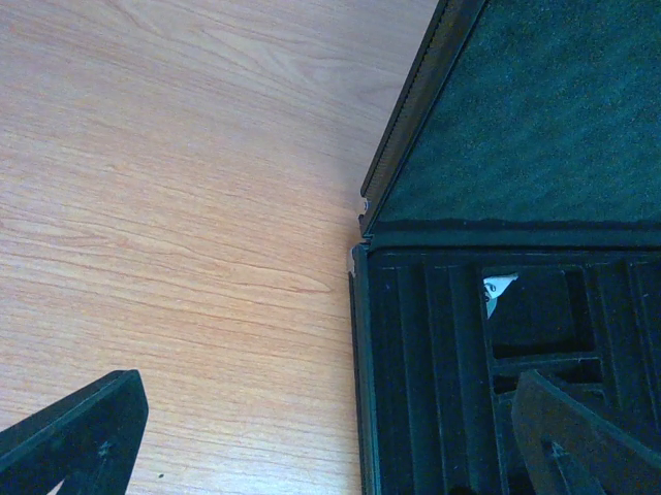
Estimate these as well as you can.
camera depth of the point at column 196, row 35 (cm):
31.1
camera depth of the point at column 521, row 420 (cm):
9.3
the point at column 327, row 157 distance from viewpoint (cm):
31.7
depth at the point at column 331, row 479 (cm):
27.1
